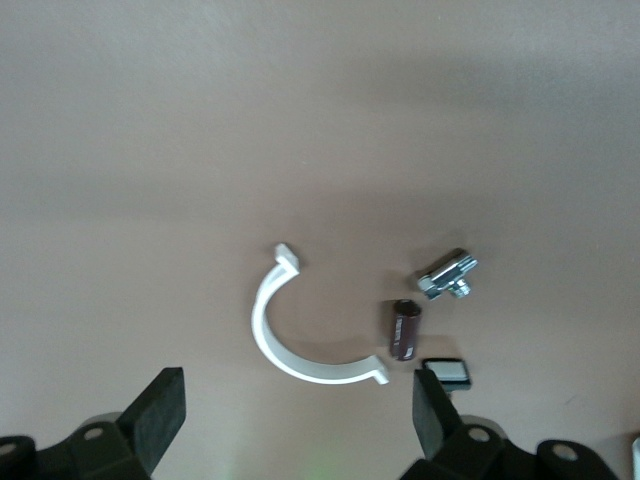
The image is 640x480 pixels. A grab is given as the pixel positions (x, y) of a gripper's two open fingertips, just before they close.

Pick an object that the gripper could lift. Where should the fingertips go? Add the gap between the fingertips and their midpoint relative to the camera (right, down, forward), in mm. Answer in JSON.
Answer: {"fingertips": [[435, 251], [468, 299]], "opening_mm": 71, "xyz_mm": [131, 32, 393]}

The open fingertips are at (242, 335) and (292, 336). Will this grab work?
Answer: Yes

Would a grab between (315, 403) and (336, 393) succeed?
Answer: No

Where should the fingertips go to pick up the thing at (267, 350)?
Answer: [[250, 348], [307, 347]]

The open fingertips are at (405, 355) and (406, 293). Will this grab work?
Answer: Yes

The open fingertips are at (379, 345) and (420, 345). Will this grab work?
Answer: Yes

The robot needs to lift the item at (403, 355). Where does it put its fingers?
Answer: [[380, 325], [425, 326]]

